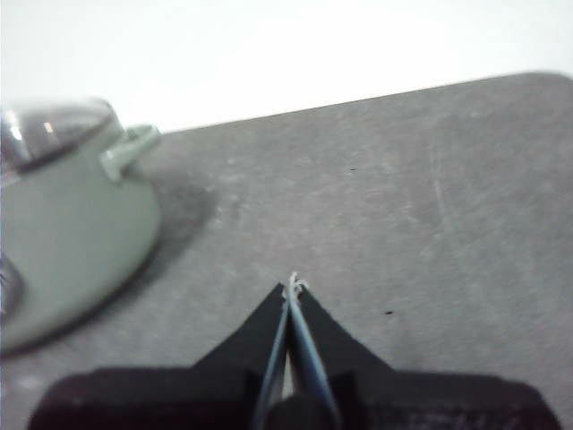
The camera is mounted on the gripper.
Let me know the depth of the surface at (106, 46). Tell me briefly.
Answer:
I'd estimate 27.5 inches.
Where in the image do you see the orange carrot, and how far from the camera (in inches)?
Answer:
No orange carrot in view, so I can't say.
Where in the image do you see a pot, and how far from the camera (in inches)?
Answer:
(67, 234), 11.8 inches
